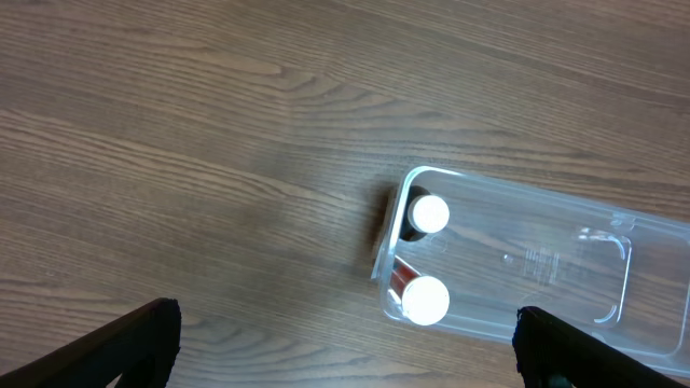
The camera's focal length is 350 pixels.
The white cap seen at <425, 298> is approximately 3.4cm in width.
